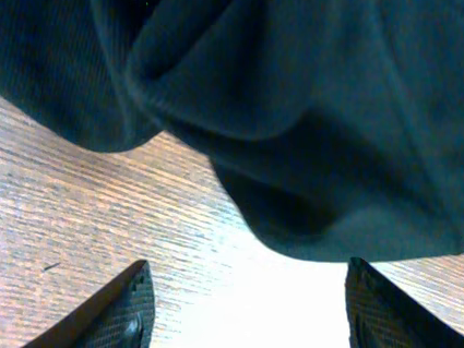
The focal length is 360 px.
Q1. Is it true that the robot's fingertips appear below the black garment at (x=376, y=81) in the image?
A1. Yes.

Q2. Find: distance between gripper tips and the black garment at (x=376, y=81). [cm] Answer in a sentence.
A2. Distance is 8 centimetres.

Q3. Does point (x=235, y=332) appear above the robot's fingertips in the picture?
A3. No.

